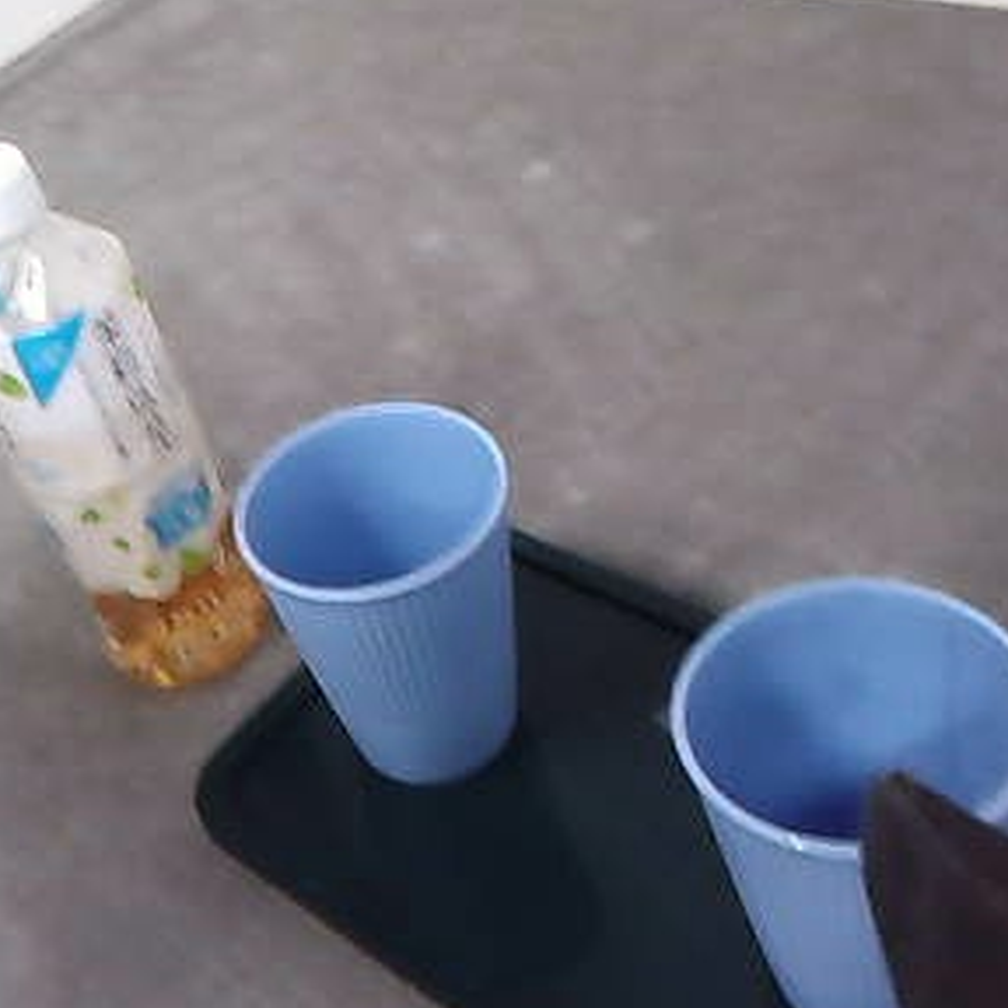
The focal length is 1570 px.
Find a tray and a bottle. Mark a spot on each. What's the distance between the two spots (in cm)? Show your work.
Tray: pixel (551, 894), depth ~ 47.7 cm
Bottle: pixel (43, 316), depth ~ 48.2 cm
Gap across the image ~ 23.3 cm
Depth gap = 48.2 - 47.7 = 0.5 cm
Straight-line distance = sqrt(gap across the image**2 + depth gap**2) = sqrt(23.3**2 + 0.5**2) = 23.3 cm
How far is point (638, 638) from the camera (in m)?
0.541
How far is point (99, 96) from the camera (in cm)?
96.4
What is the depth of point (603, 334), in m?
0.670
